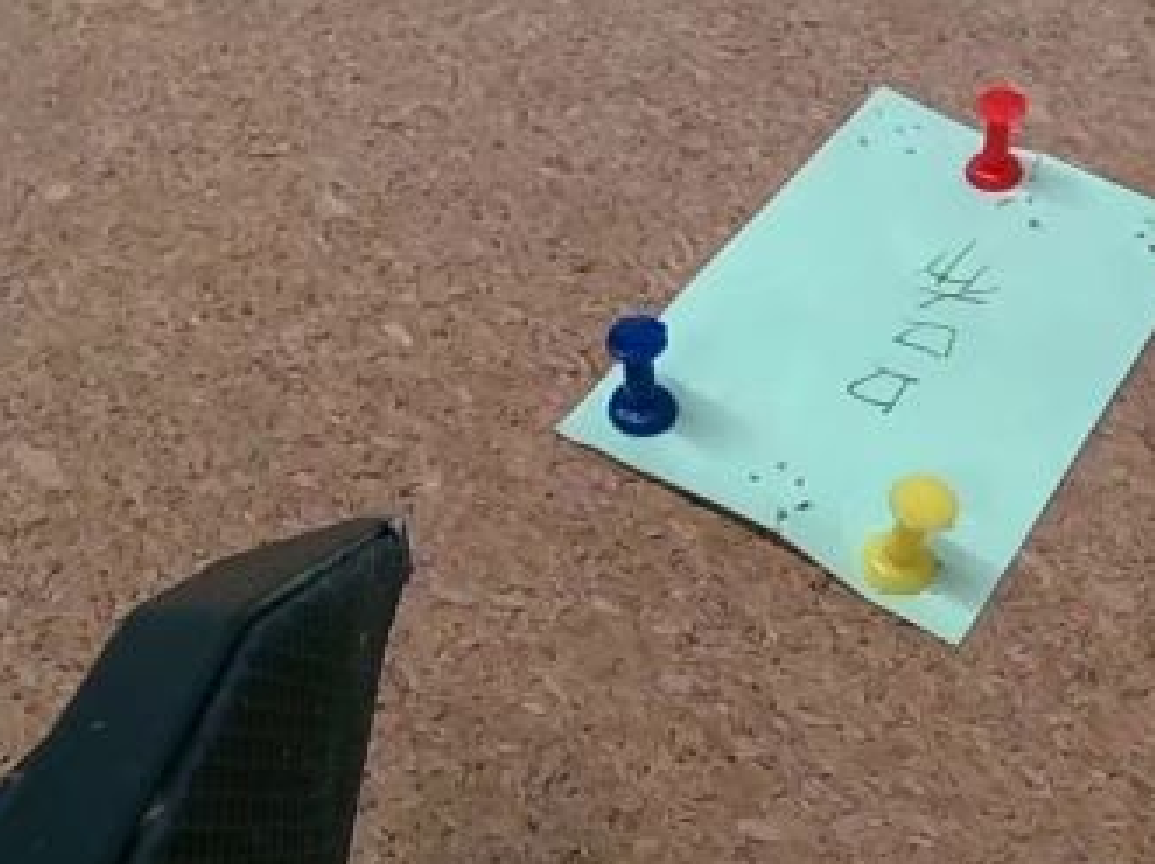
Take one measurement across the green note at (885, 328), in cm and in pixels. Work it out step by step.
Actual size ≈ 5.1 cm
Endpoints: (735, 235), (1083, 450)
Apparent size = √((1083 − 735)² + (450 − 235)²) = 409 px
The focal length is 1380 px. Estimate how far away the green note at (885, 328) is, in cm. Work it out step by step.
Depth = focal length × actual size ÷ apparent size = 1380 × 5.1 ÷ 409 = 17.2 cm
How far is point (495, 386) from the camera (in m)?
0.157
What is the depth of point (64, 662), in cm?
13.2
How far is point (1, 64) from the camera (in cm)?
19.3
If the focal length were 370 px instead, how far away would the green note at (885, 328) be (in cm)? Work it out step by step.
Depth = focal length × actual size ÷ apparent size = 370 × 5.1 ÷ 409 = 4.6 cm
